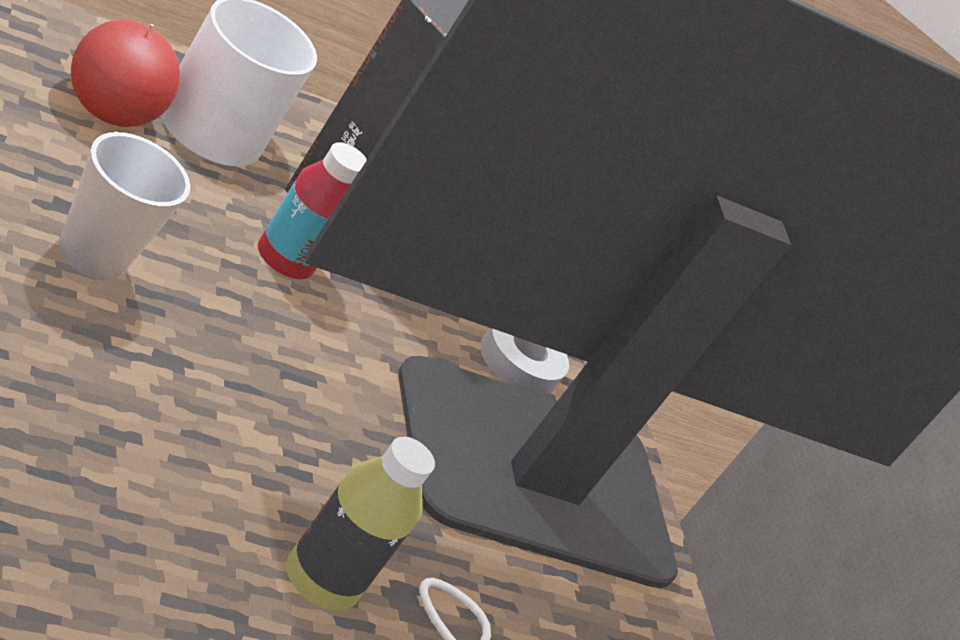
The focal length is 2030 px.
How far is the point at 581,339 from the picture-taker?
1.42 m

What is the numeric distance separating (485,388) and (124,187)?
0.31m

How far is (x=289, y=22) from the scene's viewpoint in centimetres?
160.8

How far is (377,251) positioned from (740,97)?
10.15 inches

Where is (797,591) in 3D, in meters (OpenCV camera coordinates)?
(0.313, 0.267, 1.999)

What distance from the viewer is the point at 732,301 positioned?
1.38 m

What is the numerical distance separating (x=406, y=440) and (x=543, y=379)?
33.7 centimetres

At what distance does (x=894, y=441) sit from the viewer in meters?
1.53

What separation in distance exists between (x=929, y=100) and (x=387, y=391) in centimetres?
44.4

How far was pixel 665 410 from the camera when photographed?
2903 millimetres

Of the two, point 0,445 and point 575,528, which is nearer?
point 0,445

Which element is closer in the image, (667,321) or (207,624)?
(207,624)

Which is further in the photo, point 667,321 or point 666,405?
point 666,405

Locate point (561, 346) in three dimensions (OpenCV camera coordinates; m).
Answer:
(0.057, 0.019, 1.423)

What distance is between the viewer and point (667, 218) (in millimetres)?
1358

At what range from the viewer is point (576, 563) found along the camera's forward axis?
1454 mm

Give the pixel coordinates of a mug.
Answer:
[234, 86]

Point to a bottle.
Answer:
[361, 526]

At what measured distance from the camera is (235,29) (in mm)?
1613
